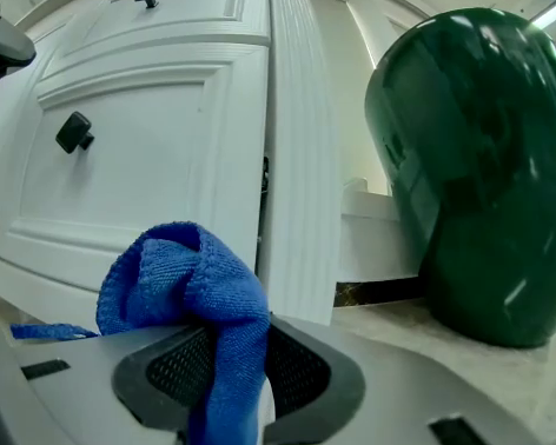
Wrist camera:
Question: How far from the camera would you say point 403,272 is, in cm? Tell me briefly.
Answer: Point 403,272 lies at roughly 71.4 cm from the camera.

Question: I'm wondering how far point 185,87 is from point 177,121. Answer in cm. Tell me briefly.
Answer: The vector from point 177,121 to point 185,87 has a length of 3.3 cm.

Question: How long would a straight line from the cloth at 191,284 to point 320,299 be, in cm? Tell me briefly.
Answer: Measured point to point, the cloth at 191,284 and point 320,299 are 9.2 cm apart.

